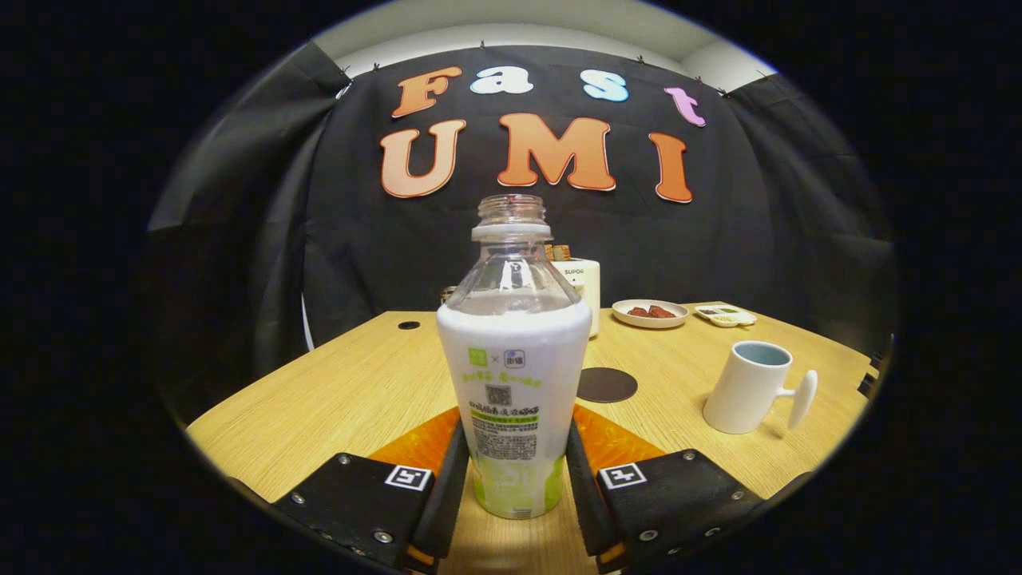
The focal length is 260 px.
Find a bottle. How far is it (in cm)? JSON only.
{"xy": [512, 316], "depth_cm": 8.1}
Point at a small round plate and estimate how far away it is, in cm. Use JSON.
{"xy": [636, 304], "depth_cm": 63.0}
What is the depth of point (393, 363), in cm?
36.0
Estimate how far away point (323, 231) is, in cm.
66.3
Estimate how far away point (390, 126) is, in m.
0.618
